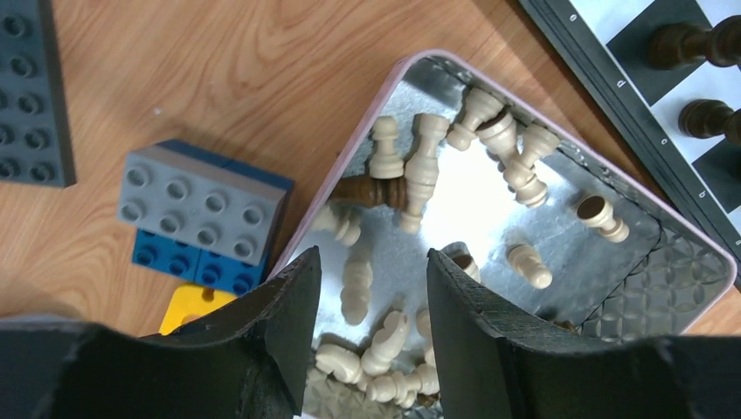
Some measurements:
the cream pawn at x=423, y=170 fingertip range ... 2.0 inches.
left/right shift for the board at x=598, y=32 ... Right by 3.6 inches.
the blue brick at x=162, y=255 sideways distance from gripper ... Left by 4.2 inches.
